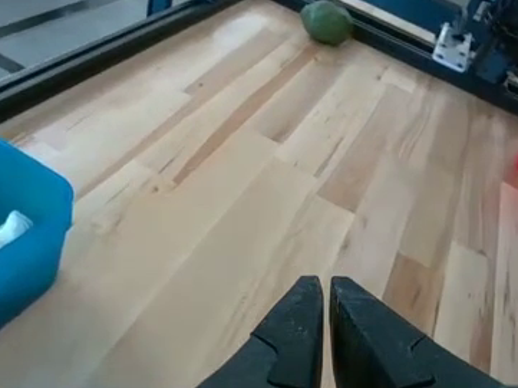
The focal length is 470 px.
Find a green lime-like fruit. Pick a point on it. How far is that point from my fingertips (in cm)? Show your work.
Where the fingertips would meet: pixel (330, 301), depth ≈ 11.0 cm
Green lime-like fruit: pixel (327, 19), depth ≈ 61.6 cm
Ahead = object depth − fingertip depth = 61.6 − 11.0 = 50.6 cm
Right of the fingertips ≈ 4.4 cm
Down from the fingertips ≈ -28.5 cm
Total distance = √(ahead² + right² + down²) = √(50.6² + 4.4² + (-28.5)²) = 58.2 cm
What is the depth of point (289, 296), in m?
0.09
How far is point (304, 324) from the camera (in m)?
0.08
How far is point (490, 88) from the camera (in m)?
0.66
